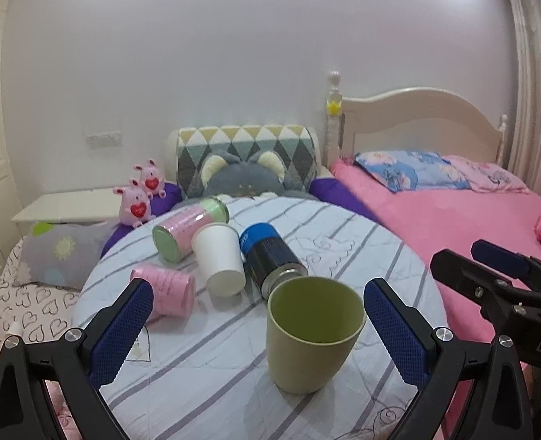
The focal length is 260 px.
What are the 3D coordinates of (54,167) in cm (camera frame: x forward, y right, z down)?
(118.8, -139.5, -32.1)

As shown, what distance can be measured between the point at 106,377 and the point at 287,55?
1.368 m

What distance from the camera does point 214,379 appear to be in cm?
21.4

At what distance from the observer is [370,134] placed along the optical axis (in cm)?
132.4

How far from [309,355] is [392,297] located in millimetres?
95

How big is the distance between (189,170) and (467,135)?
1862 millimetres

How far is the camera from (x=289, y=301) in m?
0.214

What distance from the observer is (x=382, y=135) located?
133.2 cm

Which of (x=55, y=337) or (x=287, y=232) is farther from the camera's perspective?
(x=55, y=337)

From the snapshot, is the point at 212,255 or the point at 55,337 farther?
the point at 55,337

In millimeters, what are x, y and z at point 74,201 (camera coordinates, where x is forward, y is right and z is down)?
(1151, -1122, -94)

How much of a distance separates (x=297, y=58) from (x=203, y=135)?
620mm

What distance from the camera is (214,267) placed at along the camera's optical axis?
0.304 meters

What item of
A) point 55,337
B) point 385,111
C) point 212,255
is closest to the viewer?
point 212,255

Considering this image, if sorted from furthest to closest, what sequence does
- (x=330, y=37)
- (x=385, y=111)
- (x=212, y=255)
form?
1. (x=385, y=111)
2. (x=330, y=37)
3. (x=212, y=255)

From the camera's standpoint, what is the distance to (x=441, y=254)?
120 millimetres

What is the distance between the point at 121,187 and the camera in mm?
1322

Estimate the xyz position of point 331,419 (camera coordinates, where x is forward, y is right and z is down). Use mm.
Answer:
(176, 58, 182)

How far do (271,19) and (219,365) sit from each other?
138.1cm

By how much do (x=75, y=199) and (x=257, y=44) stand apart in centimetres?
132.6

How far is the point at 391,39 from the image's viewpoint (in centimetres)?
107.4

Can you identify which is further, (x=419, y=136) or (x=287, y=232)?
(x=419, y=136)

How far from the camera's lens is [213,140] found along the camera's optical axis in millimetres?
1136
